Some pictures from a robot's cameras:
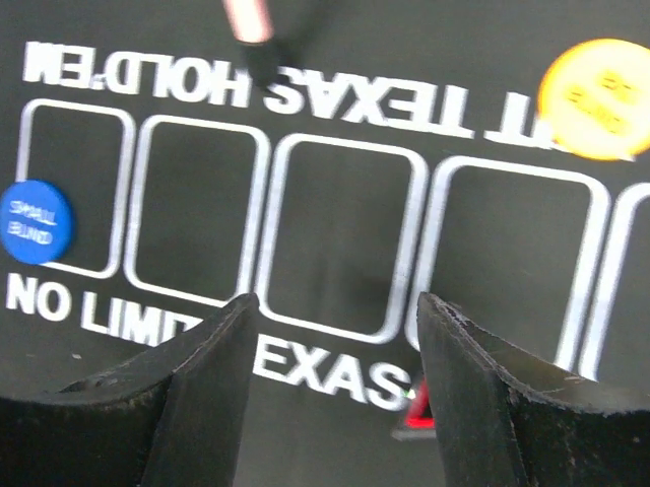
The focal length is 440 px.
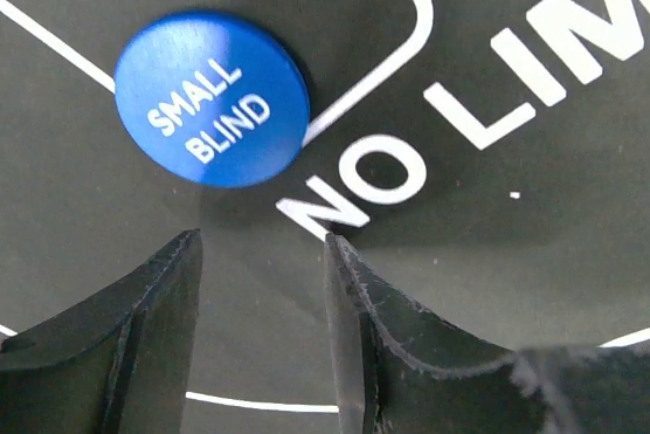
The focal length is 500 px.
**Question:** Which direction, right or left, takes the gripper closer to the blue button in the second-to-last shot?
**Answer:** Left.

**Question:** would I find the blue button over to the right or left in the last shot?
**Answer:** Left.

